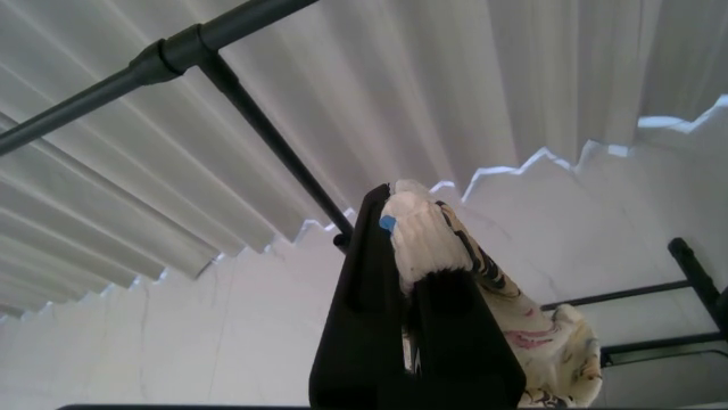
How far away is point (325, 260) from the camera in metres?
1.553

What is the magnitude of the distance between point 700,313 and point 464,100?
2.833 feet

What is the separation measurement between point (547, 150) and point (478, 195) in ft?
0.989

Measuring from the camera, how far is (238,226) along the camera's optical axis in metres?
1.609

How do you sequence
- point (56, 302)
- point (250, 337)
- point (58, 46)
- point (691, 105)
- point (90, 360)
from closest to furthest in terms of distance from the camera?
point (58, 46) → point (691, 105) → point (250, 337) → point (90, 360) → point (56, 302)

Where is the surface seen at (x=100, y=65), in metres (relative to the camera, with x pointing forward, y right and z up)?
(1.004, -0.719, 0.394)

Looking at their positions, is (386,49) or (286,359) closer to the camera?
(386,49)

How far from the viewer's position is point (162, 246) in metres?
1.681

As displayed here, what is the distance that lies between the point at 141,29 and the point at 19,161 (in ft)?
2.490

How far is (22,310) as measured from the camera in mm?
2153

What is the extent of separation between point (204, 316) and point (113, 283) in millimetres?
644

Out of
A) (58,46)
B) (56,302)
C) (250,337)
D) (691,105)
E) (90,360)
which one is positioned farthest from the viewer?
(56,302)

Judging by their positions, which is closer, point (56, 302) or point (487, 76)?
point (487, 76)

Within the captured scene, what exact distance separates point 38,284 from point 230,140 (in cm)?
154.2

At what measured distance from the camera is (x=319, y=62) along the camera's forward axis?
3.451 feet

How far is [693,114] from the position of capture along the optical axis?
1.212 meters

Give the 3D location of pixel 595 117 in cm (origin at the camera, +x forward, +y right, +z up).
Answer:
(122.8, 78.0, 30.4)

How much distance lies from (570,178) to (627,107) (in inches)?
11.07

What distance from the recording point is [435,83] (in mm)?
1114

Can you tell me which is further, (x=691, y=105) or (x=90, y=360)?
(x=90, y=360)

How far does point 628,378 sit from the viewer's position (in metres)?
0.958

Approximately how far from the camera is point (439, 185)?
1503mm

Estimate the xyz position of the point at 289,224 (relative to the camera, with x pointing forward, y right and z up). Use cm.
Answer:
(164.1, -32.2, -7.3)
